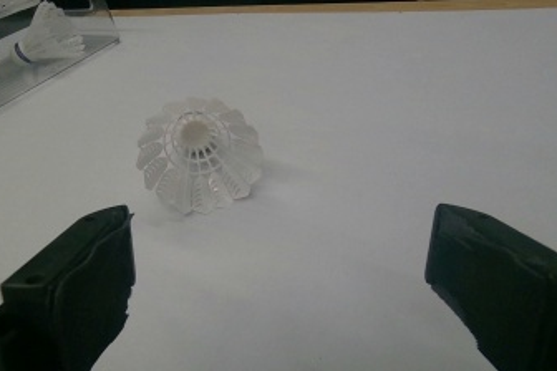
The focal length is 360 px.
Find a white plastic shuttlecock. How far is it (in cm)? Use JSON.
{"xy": [199, 156], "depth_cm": 19.3}
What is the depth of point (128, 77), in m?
0.369
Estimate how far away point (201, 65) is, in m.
0.360
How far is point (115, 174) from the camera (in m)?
0.244
